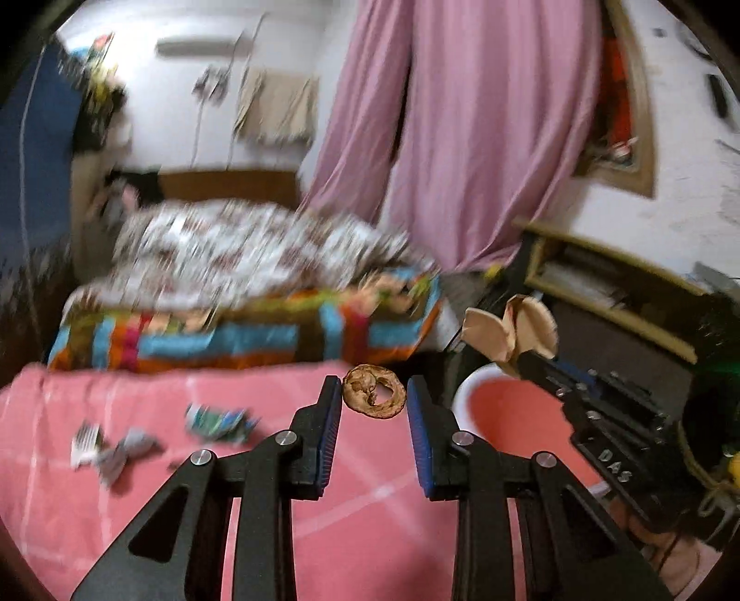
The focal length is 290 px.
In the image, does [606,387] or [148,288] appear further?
[148,288]

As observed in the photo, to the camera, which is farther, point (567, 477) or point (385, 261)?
point (385, 261)

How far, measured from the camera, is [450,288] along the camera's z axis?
33.69 inches

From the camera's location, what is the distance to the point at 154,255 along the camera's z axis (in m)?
0.916

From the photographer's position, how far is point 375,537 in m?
0.144

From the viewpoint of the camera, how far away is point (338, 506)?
0.164 meters

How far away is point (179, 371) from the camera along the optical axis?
19.57 inches

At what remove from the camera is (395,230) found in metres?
1.312

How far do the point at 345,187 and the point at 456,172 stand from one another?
0.739 metres

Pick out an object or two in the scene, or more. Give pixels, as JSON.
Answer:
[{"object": "brown ring-shaped scrap", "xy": [374, 392]}]

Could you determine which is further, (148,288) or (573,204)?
(573,204)

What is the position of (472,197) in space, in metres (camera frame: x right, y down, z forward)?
(0.401, -0.455, 1.019)

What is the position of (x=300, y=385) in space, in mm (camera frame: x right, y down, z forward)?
(-79, 81, 299)

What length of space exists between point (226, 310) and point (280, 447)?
2.002 ft

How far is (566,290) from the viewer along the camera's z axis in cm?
57.7

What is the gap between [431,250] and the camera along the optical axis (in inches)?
52.89

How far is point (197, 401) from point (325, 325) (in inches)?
17.98

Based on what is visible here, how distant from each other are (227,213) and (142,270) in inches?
28.18
